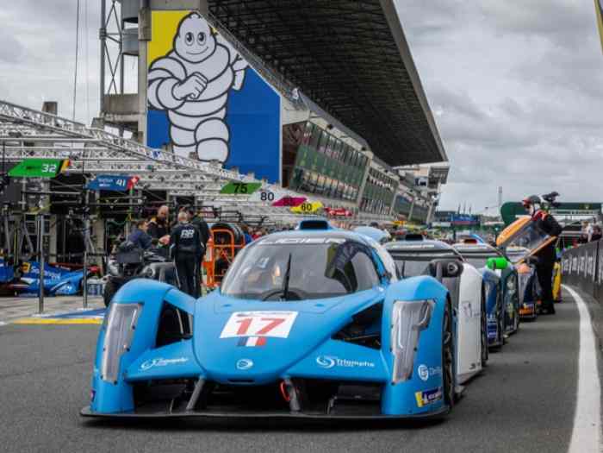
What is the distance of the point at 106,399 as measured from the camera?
659cm

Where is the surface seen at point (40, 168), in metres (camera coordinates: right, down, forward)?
(-4.63, -1.03, 18.25)

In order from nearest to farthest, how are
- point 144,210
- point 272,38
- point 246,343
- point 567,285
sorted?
point 246,343 < point 144,210 < point 567,285 < point 272,38

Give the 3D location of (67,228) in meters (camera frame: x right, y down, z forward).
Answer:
(-6.73, 0.05, 29.56)

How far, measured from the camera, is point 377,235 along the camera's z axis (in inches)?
451

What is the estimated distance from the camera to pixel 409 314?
6.68m

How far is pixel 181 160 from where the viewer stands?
25359mm

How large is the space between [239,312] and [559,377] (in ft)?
10.8

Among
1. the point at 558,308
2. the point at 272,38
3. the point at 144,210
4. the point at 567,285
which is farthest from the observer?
the point at 272,38

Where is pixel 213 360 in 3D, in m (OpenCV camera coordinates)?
(-0.55, 0.82, 6.35)

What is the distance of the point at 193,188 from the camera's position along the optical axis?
29.1 metres

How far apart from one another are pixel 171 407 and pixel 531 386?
3.16 meters

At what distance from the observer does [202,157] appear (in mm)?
51750

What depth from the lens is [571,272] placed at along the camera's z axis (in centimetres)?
3325

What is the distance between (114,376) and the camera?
6637 millimetres

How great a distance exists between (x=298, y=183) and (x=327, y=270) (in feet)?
163

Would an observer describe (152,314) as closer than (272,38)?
Yes

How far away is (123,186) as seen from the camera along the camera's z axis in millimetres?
21766

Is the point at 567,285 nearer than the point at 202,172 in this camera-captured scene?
No

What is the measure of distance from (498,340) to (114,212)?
14.1 metres

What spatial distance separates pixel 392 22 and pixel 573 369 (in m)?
51.0

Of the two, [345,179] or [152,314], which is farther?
[345,179]

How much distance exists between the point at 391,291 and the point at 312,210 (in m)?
27.6
